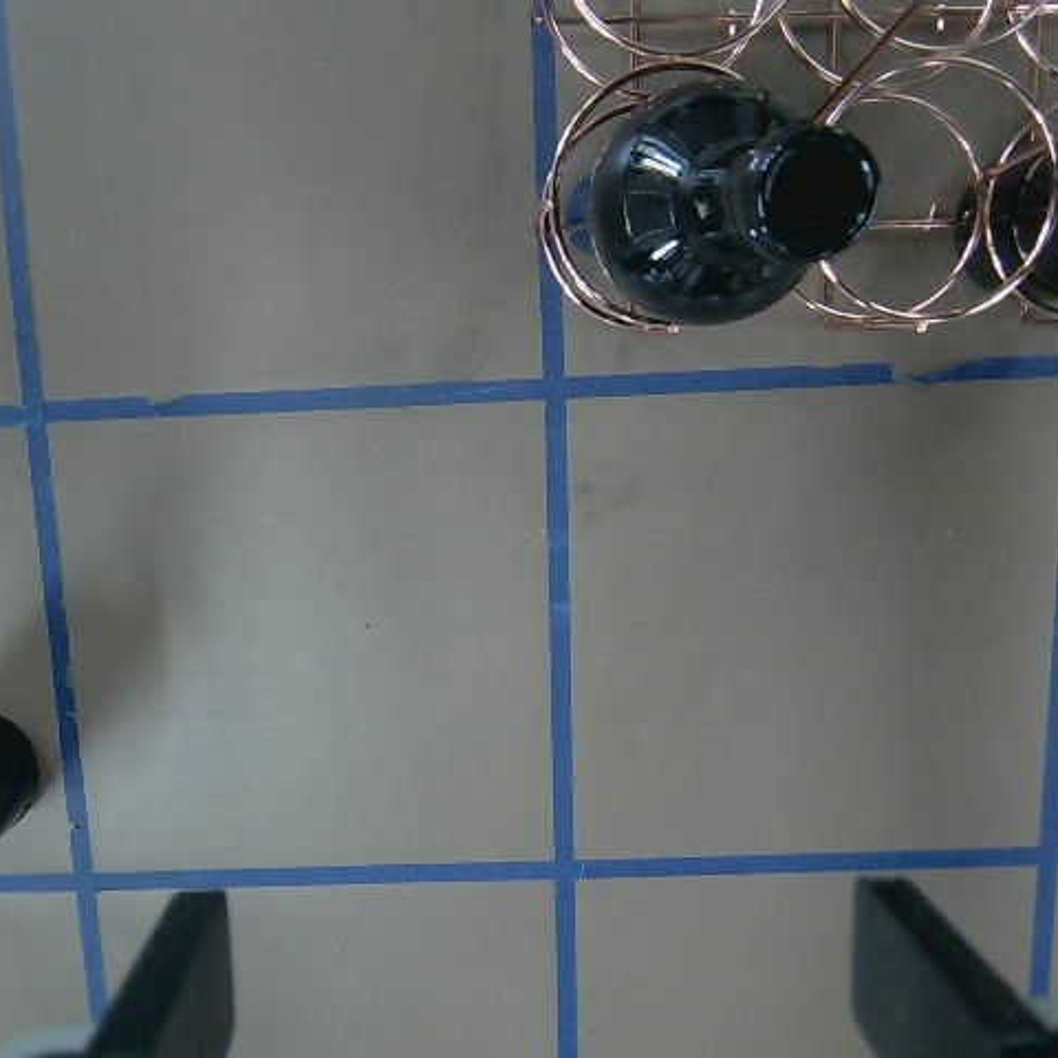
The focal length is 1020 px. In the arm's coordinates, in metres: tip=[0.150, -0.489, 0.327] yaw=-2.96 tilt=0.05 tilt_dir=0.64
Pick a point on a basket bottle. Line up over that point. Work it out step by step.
Basket bottle: pixel (719, 199)
Spot straight below the gripper: (515, 573)
Offset right in the picture ≈ 0.050 m
Offset up in the picture ≈ 0.128 m
Picture right, in the arm's axes = (cos(yaw), sin(yaw)) = (cos(-2.96), sin(-2.96)) = (-0.984, -0.181)
Picture up, in the arm's axes = (-sin(yaw), cos(yaw)) = (0.181, -0.984)
Move = offset right × picture right + offset up × picture up = 0.050 × (-0.984, -0.181) + 0.128 × (0.181, -0.984) = (-0.026, -0.135) m
Goal = tip + move = (0.150, -0.489) + (-0.026, -0.135) = (0.124, -0.624) m
Length of the move = √((-0.026)² + (-0.135)²) = 0.137 m
Already lined up (within 0.02 m)? 0.137 ≥ 0.02, so no
